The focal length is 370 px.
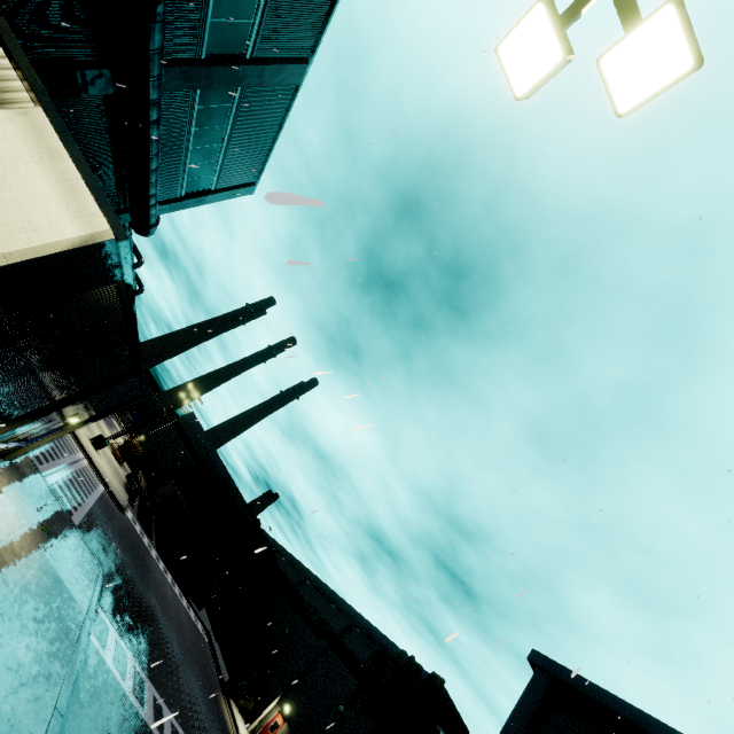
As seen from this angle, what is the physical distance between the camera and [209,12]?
1027 centimetres

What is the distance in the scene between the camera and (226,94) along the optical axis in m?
13.6

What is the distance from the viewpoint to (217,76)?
12.2m

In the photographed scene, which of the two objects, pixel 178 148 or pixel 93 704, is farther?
pixel 178 148

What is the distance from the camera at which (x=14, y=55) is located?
2.46 metres

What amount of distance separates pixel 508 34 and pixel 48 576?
17629mm

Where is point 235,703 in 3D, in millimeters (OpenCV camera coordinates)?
(-9879, 25323, 27609)

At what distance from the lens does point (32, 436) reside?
1328 cm

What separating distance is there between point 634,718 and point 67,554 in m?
26.0

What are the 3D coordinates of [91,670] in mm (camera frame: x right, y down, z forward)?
(-8725, 9596, 11609)

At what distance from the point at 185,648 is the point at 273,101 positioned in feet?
106

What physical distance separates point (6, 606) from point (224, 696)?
85.6 ft

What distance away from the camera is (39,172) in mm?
2479

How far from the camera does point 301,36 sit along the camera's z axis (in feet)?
41.3

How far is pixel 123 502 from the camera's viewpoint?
32.0 metres

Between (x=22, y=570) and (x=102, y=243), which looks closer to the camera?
(x=102, y=243)

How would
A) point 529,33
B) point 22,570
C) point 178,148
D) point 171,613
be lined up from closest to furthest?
1. point 529,33
2. point 22,570
3. point 178,148
4. point 171,613

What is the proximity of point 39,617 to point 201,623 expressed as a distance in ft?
108

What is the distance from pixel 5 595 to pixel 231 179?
1847 cm

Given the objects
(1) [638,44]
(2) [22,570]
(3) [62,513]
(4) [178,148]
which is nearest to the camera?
(1) [638,44]

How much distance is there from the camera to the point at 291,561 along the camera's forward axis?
45781 millimetres

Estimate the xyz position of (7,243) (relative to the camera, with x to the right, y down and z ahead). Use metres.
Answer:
(-2.29, -0.79, 2.34)

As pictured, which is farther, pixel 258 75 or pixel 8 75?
pixel 258 75
